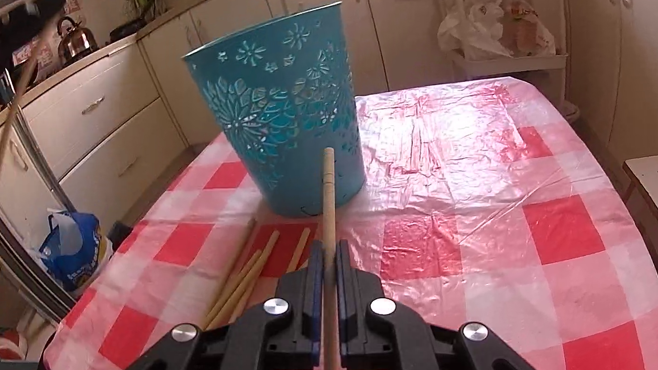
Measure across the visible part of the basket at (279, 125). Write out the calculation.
Real span ≈ 10.4 cm
Edges: (227, 139), (354, 97)
Span in pixels = √((354 − 227)² + (139 − 97)²) = 134 px
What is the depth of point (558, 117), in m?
0.26
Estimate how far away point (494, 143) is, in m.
0.26
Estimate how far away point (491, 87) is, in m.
0.35
